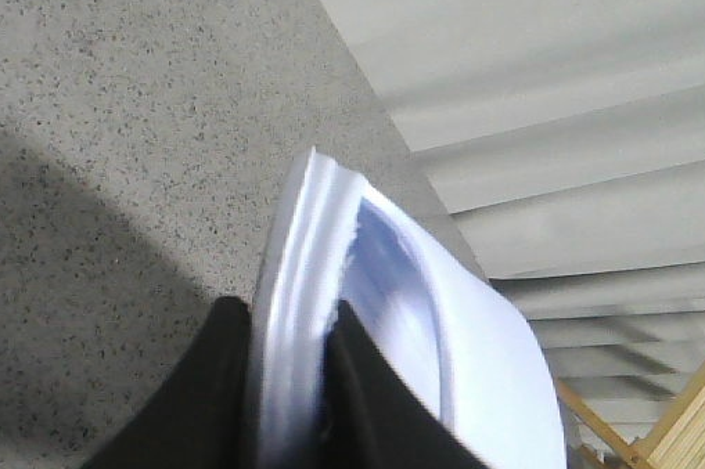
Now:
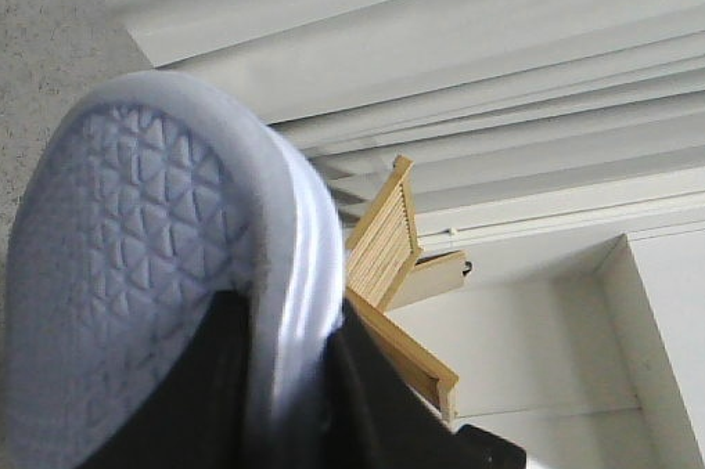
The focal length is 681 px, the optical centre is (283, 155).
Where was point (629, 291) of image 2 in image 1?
out of view
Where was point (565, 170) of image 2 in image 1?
out of view
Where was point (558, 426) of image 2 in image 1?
out of view
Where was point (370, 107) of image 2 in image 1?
[687, 266]
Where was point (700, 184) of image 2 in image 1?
out of view
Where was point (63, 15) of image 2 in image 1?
[381, 171]
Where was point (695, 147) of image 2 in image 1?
out of view
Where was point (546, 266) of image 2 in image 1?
out of view
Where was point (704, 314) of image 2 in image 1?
out of view
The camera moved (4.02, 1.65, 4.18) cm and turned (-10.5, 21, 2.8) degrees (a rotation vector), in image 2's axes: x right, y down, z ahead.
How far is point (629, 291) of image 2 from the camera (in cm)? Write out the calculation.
In image 1: out of view, so can't triangulate
Estimated depth ≈ 157.2 cm
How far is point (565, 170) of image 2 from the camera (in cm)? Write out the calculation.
In image 1: out of view, so can't triangulate
Estimated depth ≈ 118.7 cm
